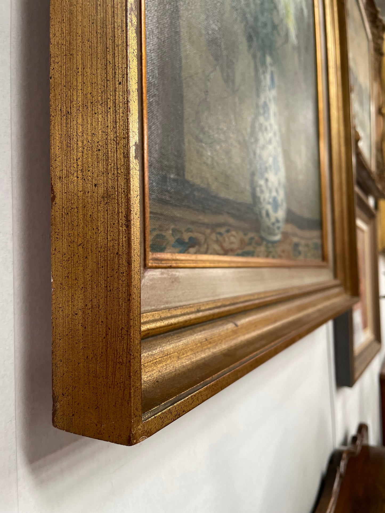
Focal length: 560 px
Of the spot at pixel x=8, y=121 and the gold picture frame at x=366, y=311, the camera is closer to the spot at pixel x=8, y=121.
Of the spot at pixel x=118, y=365 and the spot at pixel x=185, y=26, the camera is closer to the spot at pixel x=118, y=365.
From where the picture was taken, the spot at pixel x=62, y=337 is about 0.397 meters away.
As the crow flies, the spot at pixel x=118, y=365 to the gold picture frame at x=366, y=311 is 0.897 meters.
The distance separating the spot at pixel x=62, y=337 and the spot at pixel x=8, y=121 is roughly 0.161 meters.
